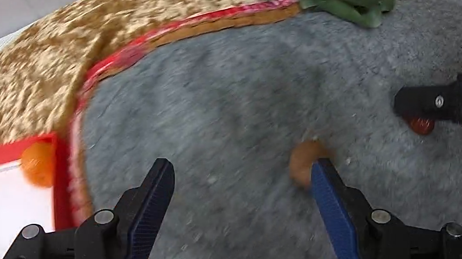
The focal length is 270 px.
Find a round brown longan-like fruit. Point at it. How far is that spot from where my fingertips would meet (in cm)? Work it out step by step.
Where the fingertips would meet: pixel (241, 163), depth ≈ 13.1 cm
Round brown longan-like fruit: pixel (303, 156), depth ≈ 13.9 cm
Forward = object depth - fingertip depth = 13.9 - 13.1 = 0.8 cm
Right of the fingertips ≈ 3.3 cm
Down from the fingertips ≈ 0.0 cm
Distance = √(forward² + right² + down²) = √(0.8² + 3.3² + 0.0²) = 3.4 cm
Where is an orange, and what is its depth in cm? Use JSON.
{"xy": [36, 158], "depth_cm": 14.0}
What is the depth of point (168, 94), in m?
0.173
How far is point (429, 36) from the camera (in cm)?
16.9
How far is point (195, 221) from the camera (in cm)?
14.1
